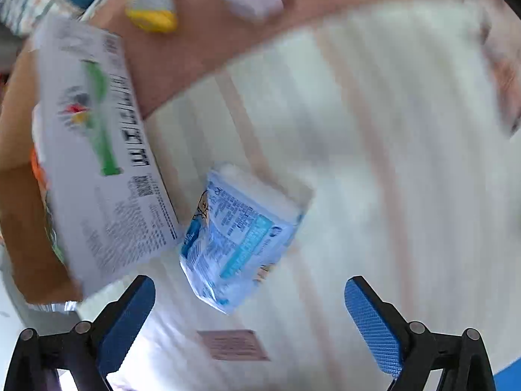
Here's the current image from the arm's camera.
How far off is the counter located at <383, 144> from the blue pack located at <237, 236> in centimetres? 12.2cm
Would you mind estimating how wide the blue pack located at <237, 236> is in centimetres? 7.2cm
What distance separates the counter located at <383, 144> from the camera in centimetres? 14.1cm
